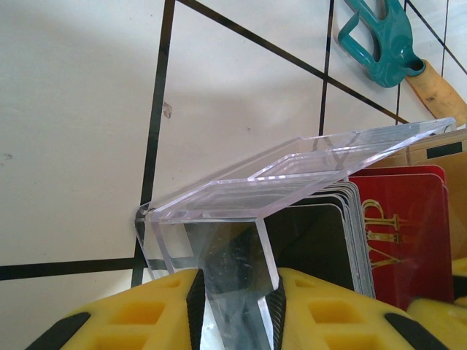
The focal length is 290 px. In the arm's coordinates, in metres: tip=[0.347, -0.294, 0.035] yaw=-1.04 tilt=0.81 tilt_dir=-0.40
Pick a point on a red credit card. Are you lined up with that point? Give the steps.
Red credit card: pixel (404, 207)
Going straight down, the gripper lands at: (236, 281)
Offset right in the picture ≈ 0.048 m
Offset up in the picture ≈ 0.023 m
Picture right, in the arm's axes = (cos(yaw), sin(yaw)) = (cos(-1.04), sin(-1.04)) = (0.506, -0.862)
Picture up, in the arm's axes = (-sin(yaw), cos(yaw)) = (0.862, 0.506)
Move = offset right · picture right + offset up · picture up = 0.048 · (0.506, -0.862) + 0.023 · (0.862, 0.506) = (0.044, -0.030) m
New position = tip + move = (0.347, -0.294) + (0.044, -0.030) = (0.391, -0.324) m
Length of the move = √(0.044² + (-0.030)²) = 0.053 m
Lined up (within 0.02 m)? 0.053 ≥ 0.02, so no
